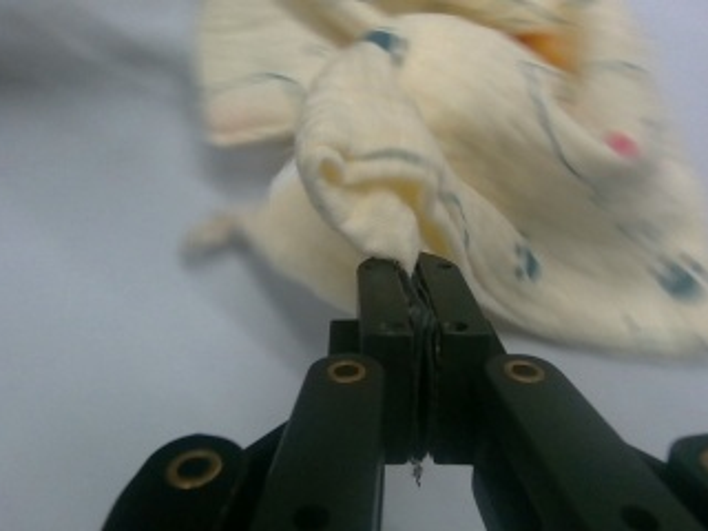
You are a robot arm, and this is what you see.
> How far does the camera sit from the point at (204, 215)?
0.189 metres
> Which is the far one, the point at (98, 27) or the point at (215, 91)?
the point at (98, 27)
> Camera distance of the point at (107, 372)?
0.162 metres
